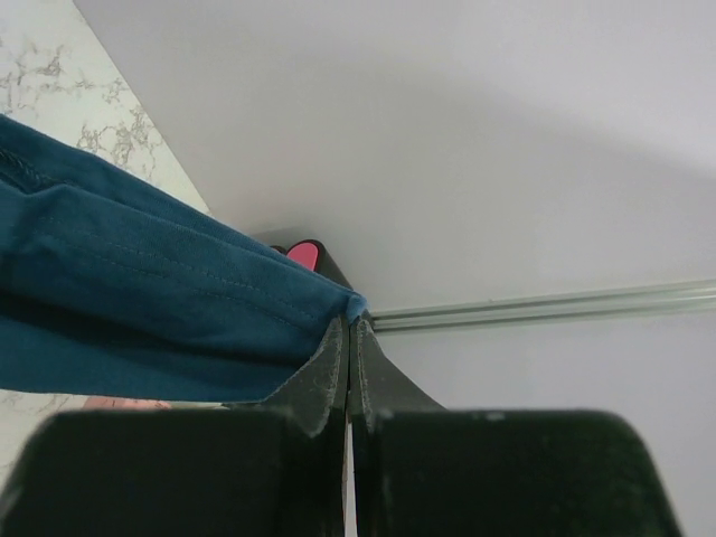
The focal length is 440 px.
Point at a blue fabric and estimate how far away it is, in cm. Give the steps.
Pixel: (135, 297)
Edges: (91, 394), (185, 206)
Size in the image = sqrt((185 - 91)^2 + (394 - 206)^2) = 210 px
Real size: about 8.2 cm
Distance from the camera = focal length * real size / size in the image = 440 * 8.2 / 210 = 17.2 cm
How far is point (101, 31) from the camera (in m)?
0.510
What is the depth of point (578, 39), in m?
0.418
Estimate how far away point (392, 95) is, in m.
0.486
